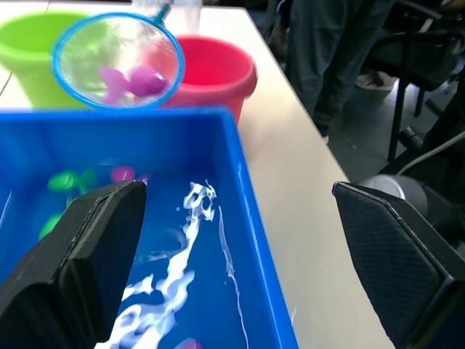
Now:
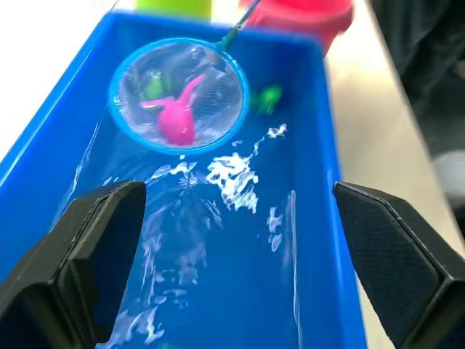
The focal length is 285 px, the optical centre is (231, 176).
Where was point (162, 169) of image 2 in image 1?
hidden
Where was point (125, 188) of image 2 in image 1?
on the gripper
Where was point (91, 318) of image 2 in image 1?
on the gripper
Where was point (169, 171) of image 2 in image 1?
hidden
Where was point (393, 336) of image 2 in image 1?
on the gripper
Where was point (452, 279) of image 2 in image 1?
on the gripper
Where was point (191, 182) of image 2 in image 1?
hidden
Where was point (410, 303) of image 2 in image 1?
on the gripper
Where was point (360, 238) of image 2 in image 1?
on the gripper
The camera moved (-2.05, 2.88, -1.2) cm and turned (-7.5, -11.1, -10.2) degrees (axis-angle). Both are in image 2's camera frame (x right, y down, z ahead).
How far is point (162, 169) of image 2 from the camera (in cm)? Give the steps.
Match in image 1: hidden, so can't triangulate
Depth ≈ 21.3 cm
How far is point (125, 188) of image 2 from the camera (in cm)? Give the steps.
Match in image 1: it moves with the camera, so can't triangulate
Depth ≈ 8.2 cm
